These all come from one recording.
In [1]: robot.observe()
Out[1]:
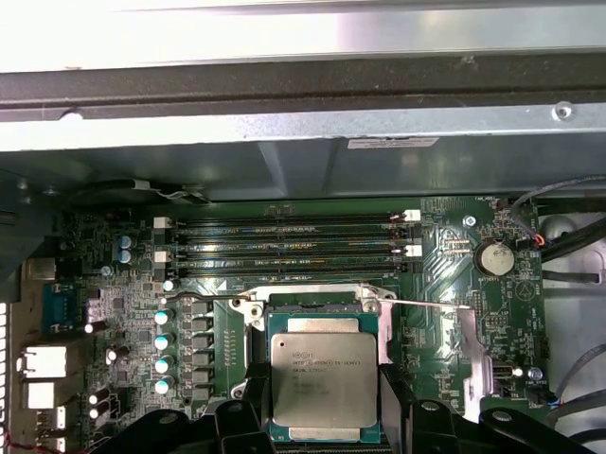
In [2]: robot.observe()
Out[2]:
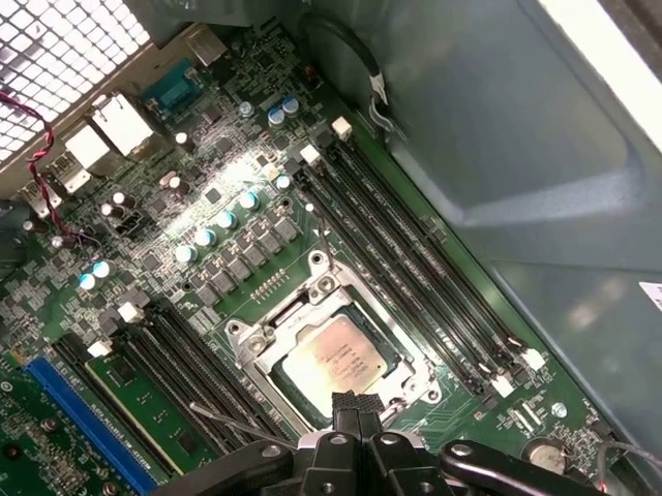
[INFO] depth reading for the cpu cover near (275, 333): 20.7 cm
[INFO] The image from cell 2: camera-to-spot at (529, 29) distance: 8.9 cm
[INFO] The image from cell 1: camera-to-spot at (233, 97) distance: 8.8 cm
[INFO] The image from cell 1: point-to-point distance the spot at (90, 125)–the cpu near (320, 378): 11.8 cm
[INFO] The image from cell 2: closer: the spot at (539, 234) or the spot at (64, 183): The spot at (539, 234)
